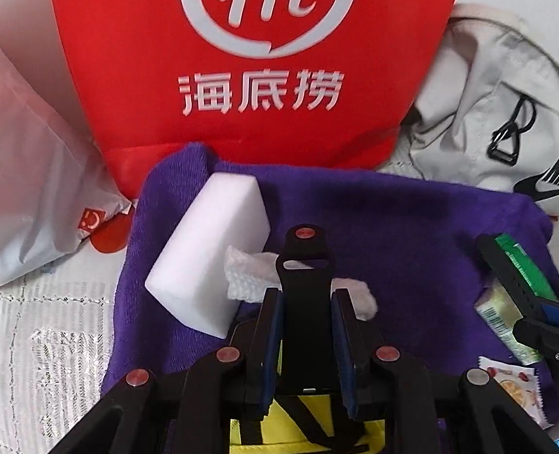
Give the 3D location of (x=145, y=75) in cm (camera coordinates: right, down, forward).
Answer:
(-7.5, -8.1, 13.6)

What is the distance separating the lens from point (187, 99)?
15.5cm

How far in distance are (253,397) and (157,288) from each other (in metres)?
0.08

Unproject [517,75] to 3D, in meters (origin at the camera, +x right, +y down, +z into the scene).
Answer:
(0.185, -0.121, 0.156)

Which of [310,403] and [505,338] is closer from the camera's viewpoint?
[310,403]

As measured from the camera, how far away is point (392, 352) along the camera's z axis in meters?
0.08

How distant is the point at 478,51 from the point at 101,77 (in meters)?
0.25

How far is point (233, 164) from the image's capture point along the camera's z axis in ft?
0.65

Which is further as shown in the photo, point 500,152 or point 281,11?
point 500,152

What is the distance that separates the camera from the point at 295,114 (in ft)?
0.58

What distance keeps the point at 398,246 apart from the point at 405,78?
12.3 cm

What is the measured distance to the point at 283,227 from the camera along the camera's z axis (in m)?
0.21

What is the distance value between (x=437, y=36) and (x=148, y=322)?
238mm

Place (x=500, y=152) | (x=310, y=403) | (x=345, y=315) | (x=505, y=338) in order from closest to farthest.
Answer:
(x=345, y=315)
(x=310, y=403)
(x=505, y=338)
(x=500, y=152)

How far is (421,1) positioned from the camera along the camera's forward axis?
0.12 m

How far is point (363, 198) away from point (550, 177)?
20.5 centimetres

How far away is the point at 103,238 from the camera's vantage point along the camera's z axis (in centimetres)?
19.8

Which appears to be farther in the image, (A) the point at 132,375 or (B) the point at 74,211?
(B) the point at 74,211

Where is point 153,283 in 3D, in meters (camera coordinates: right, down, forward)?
(-0.060, 0.026, 0.130)

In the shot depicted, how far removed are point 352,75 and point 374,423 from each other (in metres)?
0.20

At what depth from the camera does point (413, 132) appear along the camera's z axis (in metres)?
0.26

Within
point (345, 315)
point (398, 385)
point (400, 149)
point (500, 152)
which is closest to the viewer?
point (398, 385)

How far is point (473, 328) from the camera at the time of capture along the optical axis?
0.18m
